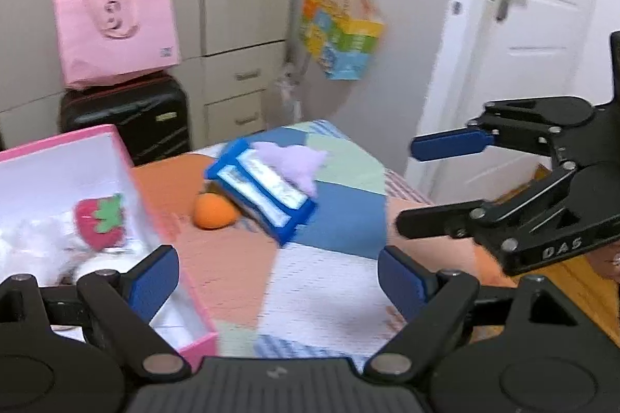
> With only the camera's flash lighting them and equally reflective surfaces, which should I tell someone will look brighter, the orange soft ball at pixel (214, 211) or the door at pixel (530, 12)?
the orange soft ball
> Would the NumPy slice img[:, :img.shape[1] // 2] include the orange soft ball at pixel (214, 211)?
yes
> Numbering the items starting from the image's right edge, which gets number 1, the door at pixel (530, 12) or the orange soft ball at pixel (214, 211)?
the door
> If the door at pixel (530, 12) and the blue packet at pixel (265, 194) are sorted by x with reverse=True, which ends up last, the door at pixel (530, 12) or the blue packet at pixel (265, 194)?
the blue packet
> A hand sweeping in sideways from the right side of the frame would come level with which one first, the strawberry plush at pixel (99, 220) or the blue packet at pixel (265, 194)?
the blue packet
> Does the left side of the frame lie nearer to the strawberry plush at pixel (99, 220) than the right side does?
yes
